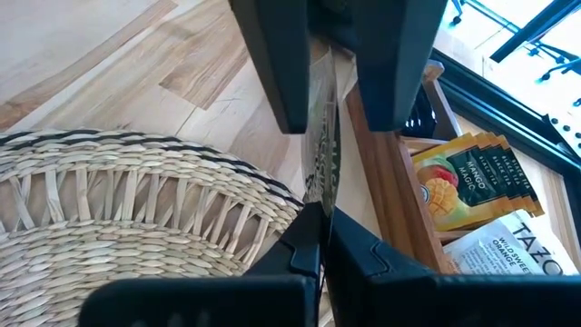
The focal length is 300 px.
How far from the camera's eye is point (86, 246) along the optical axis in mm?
161

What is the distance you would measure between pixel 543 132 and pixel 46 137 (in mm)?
530

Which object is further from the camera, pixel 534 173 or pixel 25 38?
pixel 534 173

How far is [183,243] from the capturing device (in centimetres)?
17.9

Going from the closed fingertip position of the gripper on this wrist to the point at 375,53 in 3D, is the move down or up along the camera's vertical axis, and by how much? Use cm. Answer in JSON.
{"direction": "up", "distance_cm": 4.4}

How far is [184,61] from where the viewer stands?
0.832 feet

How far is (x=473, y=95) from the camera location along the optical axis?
38.7 centimetres

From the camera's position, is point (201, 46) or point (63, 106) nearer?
point (63, 106)

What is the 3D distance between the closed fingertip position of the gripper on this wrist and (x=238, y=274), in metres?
0.100

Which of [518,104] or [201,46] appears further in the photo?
[518,104]

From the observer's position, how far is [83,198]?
0.566ft

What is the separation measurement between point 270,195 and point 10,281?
0.145 metres

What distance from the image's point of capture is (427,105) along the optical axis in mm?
239

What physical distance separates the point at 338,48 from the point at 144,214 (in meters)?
0.269

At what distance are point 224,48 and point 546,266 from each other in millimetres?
292

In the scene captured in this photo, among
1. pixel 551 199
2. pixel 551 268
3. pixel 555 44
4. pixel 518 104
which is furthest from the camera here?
pixel 555 44

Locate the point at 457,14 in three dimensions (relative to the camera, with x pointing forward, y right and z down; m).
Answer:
(2.537, 1.399, -1.300)

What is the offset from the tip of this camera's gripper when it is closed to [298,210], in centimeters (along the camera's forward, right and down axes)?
(10.7, -0.9, 1.5)

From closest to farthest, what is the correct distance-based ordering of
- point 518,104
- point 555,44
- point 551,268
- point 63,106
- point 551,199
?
point 551,268 → point 63,106 → point 551,199 → point 518,104 → point 555,44

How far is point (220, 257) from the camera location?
0.598ft

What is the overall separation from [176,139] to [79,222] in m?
0.078

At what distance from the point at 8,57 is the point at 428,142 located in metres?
0.315

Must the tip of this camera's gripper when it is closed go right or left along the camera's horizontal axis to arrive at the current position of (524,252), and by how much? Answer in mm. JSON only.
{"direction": "right", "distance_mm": 129}

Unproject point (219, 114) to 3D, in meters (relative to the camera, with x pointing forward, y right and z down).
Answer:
(0.239, -0.062, -0.040)

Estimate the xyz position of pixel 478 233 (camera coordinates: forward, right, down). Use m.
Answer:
(0.197, 0.123, 0.046)

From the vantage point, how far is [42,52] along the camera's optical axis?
21.2 centimetres

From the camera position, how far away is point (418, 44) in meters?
0.061
